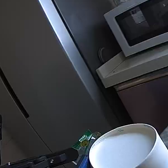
- Depth check: which is nearer the camera, point column 27, row 125 or point column 40, row 42?
- point column 40, row 42
- Depth check: which is nearer the camera, point column 16, row 64 or point column 130, row 89?
- point column 130, row 89
- Depth check: which is nearer the camera, point column 106, row 80 or point column 9, row 55?
- point column 106, row 80
